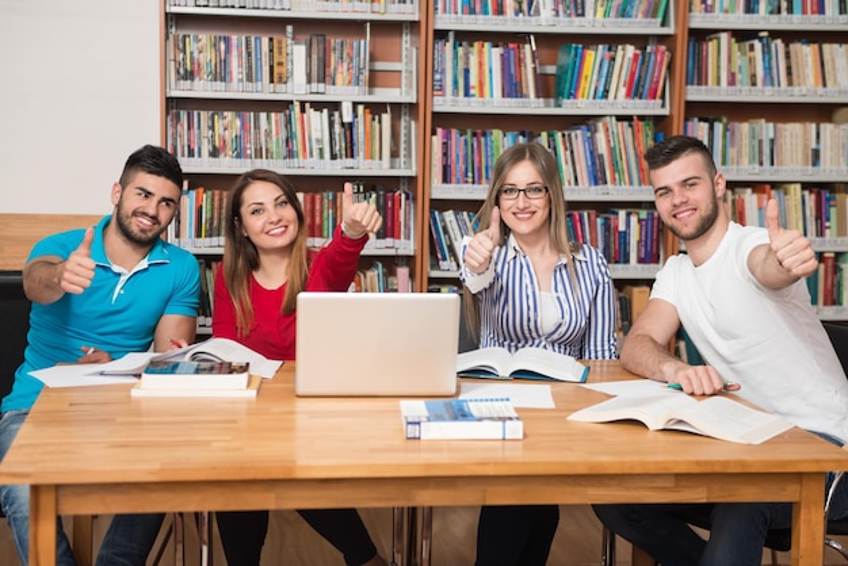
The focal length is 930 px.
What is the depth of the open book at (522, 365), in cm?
207.6
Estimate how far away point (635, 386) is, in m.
1.974
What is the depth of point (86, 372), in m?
1.981
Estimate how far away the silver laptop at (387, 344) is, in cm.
177.6
